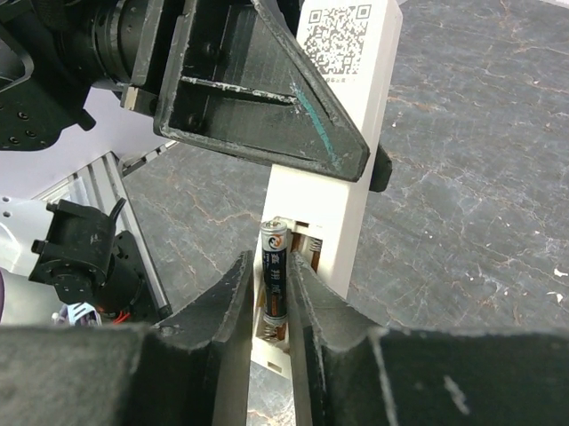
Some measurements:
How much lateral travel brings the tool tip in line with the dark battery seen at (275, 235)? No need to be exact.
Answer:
right: 2 mm
